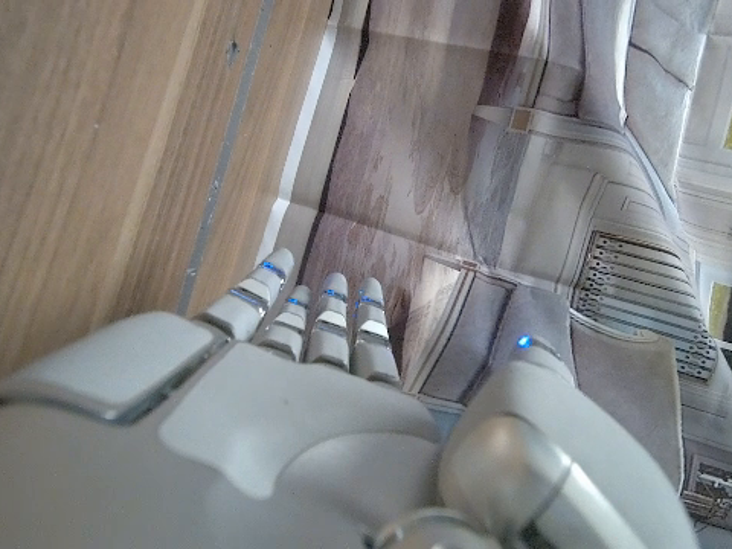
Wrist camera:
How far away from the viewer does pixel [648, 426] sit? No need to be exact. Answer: 42 cm
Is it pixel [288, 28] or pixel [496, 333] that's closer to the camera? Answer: pixel [288, 28]
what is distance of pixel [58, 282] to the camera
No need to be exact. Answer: 15 cm
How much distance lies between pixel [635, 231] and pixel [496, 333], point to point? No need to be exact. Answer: 21 cm
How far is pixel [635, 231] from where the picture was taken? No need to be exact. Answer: 41 cm
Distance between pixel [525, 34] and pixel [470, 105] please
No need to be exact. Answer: 10 cm
